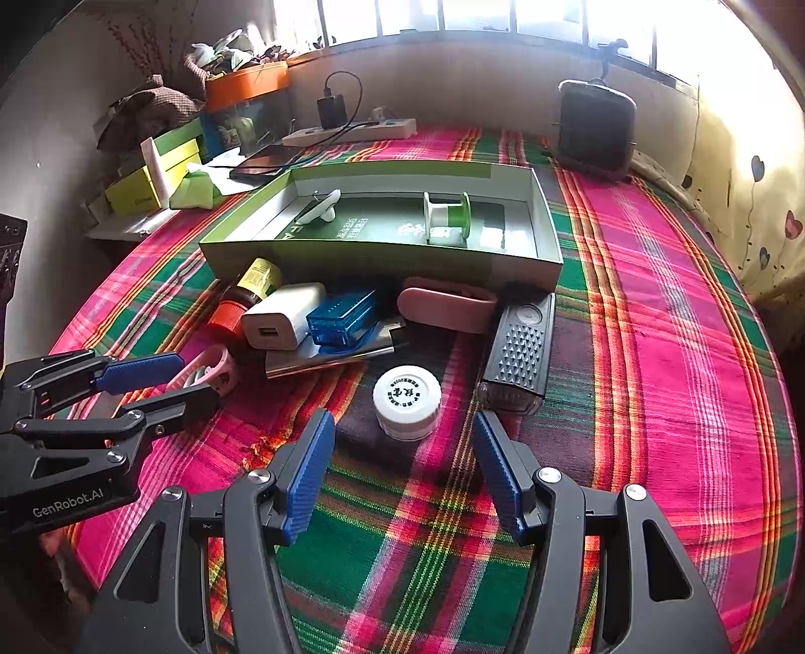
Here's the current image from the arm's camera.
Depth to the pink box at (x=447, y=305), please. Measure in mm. Approx. 144 mm.
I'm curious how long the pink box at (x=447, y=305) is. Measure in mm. Approx. 45 mm.
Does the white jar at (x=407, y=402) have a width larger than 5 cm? No.
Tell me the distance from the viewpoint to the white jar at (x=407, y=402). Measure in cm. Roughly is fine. Approx. 11 cm.
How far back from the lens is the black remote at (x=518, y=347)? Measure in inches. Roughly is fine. Approx. 5 in.
